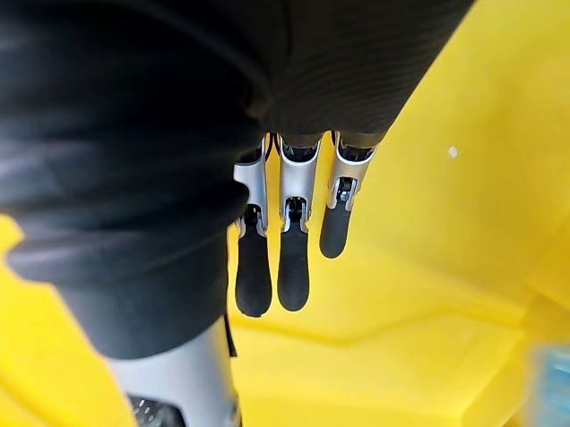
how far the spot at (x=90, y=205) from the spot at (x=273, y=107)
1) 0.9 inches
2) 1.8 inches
2)
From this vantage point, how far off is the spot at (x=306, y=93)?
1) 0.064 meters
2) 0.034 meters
1)
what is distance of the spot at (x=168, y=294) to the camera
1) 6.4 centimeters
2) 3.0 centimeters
1)
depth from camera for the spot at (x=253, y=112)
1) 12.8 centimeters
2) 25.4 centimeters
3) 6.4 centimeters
3)
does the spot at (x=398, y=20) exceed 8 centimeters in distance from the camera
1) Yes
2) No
2)
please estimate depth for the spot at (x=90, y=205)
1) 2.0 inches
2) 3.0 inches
1)
